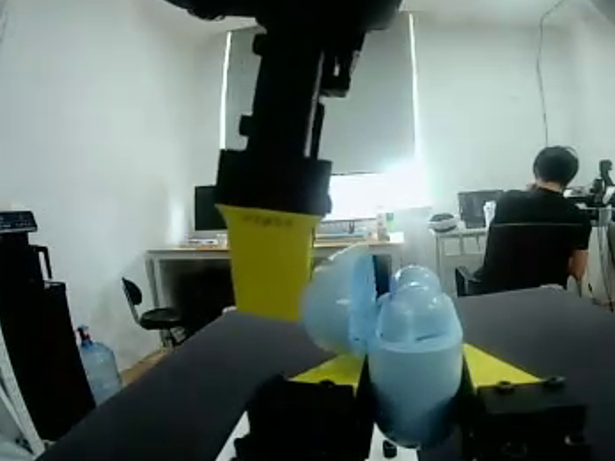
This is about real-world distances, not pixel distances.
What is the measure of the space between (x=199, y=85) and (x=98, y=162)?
1279mm

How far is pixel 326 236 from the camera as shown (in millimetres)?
2388

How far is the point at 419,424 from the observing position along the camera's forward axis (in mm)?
83

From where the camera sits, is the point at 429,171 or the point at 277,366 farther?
the point at 429,171

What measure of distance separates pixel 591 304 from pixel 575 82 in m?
2.647

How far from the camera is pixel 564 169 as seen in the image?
49.01 inches

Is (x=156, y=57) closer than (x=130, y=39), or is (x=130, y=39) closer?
(x=130, y=39)

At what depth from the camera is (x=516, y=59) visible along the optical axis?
2326 millimetres

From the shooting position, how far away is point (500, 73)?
7.757 feet

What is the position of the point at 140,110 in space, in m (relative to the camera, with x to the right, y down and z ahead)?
(-1.196, -0.769, 2.307)

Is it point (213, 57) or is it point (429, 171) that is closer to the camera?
point (429, 171)

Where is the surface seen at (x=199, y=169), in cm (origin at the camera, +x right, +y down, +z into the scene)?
(-89.3, -46.9, 291.5)

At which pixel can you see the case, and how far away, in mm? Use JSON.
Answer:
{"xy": [397, 343], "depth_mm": 84}

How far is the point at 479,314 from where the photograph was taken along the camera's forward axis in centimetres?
55.6

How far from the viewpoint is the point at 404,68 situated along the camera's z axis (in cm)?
252.9

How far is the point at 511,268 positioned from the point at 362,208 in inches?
49.10

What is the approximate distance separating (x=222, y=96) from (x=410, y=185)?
166.2cm

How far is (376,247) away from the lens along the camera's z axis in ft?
6.632
